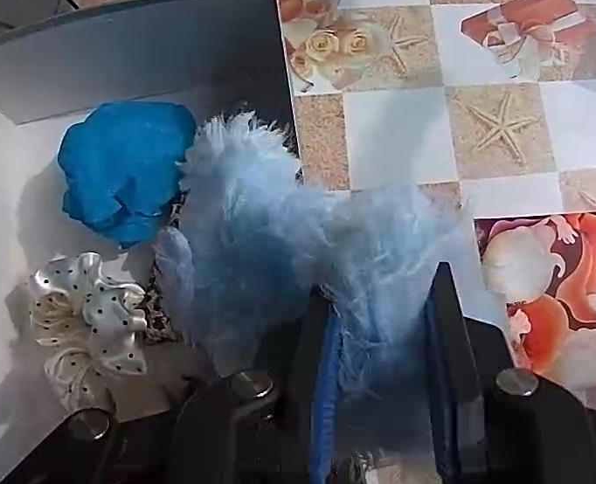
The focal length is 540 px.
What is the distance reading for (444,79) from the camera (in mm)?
325

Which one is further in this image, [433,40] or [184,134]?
[433,40]

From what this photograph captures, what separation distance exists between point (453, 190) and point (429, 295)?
0.722 ft

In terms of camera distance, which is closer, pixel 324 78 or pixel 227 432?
pixel 227 432

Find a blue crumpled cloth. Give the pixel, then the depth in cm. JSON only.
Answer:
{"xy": [119, 166], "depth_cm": 25.3}

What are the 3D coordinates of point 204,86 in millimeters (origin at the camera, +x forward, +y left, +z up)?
(331, 61, 97)

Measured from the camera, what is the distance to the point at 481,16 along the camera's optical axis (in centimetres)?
32.9

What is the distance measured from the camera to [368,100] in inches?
12.86

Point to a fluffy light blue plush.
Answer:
(298, 240)

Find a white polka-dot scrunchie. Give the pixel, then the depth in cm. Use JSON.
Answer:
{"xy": [93, 323], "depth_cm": 27.0}

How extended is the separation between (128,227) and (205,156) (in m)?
0.133

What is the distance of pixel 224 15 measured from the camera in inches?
10.23

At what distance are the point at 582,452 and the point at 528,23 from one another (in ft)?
1.116

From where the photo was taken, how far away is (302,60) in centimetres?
33.4

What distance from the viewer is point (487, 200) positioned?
31.1 centimetres

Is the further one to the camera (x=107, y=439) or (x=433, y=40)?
(x=433, y=40)

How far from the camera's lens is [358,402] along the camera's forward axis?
0.111m

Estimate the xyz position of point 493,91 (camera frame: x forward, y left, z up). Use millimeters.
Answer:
(321, -126, 96)

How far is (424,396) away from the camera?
0.108m

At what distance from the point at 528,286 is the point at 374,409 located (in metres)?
0.159
